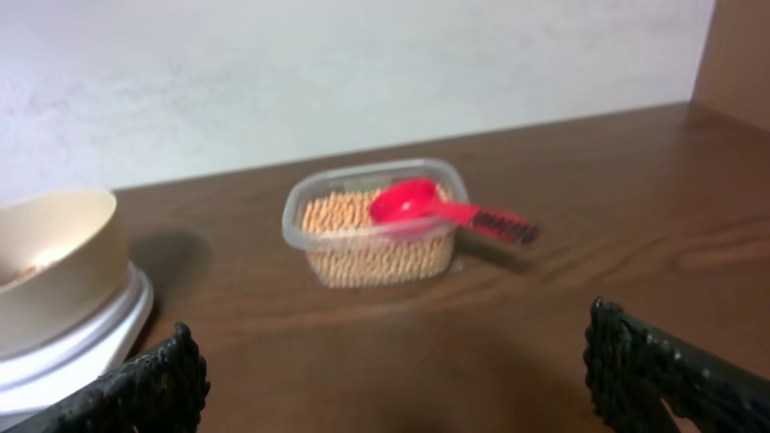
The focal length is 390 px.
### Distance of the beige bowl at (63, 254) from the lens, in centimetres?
Roughly 37.2 cm from the viewpoint.

